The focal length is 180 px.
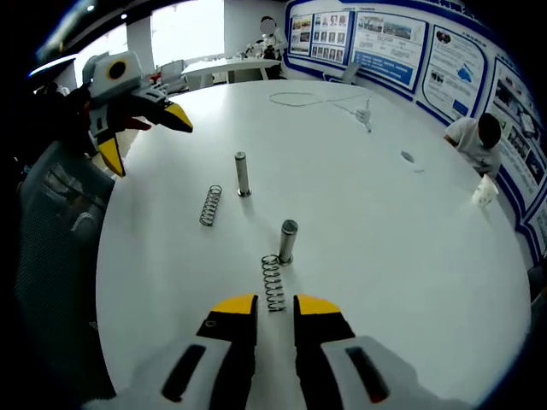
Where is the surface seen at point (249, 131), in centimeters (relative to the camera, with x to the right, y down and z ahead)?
(-5.4, -15.6, 32.5)

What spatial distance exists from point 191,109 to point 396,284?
0.600m

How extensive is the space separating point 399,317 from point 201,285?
0.201 m

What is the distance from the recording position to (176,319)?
12.3 centimetres

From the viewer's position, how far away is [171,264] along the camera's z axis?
15.7 cm

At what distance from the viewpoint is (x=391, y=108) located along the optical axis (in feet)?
1.983

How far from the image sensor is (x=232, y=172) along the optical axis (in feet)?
0.805

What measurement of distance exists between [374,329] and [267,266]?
12.4 centimetres

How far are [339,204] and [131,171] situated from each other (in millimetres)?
359

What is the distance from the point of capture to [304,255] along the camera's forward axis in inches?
6.80

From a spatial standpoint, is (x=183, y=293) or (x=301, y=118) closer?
(x=183, y=293)

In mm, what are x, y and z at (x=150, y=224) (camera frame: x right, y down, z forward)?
(-156, 17, 184)

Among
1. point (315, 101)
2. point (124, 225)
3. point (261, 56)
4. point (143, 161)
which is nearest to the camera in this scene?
point (124, 225)

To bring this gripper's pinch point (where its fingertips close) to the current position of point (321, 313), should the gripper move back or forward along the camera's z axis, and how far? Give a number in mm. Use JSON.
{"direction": "back", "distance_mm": 48}

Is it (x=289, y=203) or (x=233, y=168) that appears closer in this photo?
(x=289, y=203)

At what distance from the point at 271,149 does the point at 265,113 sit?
172 millimetres

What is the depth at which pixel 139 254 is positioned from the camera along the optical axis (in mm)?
157

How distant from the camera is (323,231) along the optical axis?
19.1 cm

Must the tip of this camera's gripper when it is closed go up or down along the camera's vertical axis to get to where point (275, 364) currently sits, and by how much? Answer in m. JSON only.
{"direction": "down", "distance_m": 0.064}

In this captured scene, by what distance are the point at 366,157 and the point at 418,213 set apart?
0.456 feet

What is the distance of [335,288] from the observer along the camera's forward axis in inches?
5.99

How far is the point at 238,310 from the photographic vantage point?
0.088 meters

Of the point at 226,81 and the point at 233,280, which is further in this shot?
the point at 226,81

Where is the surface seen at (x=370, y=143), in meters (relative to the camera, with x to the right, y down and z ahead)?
(0.204, -0.148, 0.334)

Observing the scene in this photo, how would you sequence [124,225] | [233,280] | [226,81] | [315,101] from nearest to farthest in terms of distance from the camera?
[233,280]
[124,225]
[315,101]
[226,81]

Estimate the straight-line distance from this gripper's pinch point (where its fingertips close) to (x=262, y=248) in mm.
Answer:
58

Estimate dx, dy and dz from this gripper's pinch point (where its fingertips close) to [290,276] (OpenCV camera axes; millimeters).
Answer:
(8, -1, 34)
